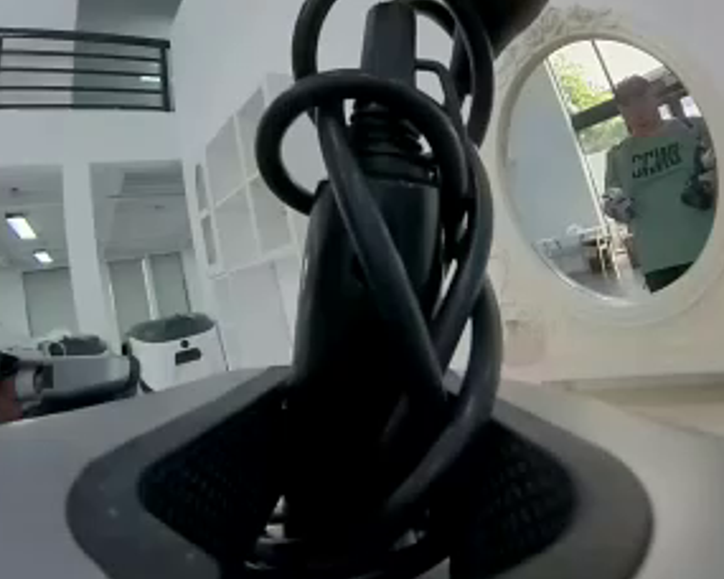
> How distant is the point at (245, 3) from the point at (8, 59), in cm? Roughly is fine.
Close to 258 cm.
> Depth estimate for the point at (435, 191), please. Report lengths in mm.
Roughly 92 mm from the viewpoint.
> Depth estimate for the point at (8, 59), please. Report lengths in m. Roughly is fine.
It's 2.22 m away.
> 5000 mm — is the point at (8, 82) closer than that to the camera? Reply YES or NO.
YES
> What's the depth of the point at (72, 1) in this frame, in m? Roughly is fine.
About 2.62 m.
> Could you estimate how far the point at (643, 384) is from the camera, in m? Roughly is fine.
Roughly 0.73 m from the viewpoint.
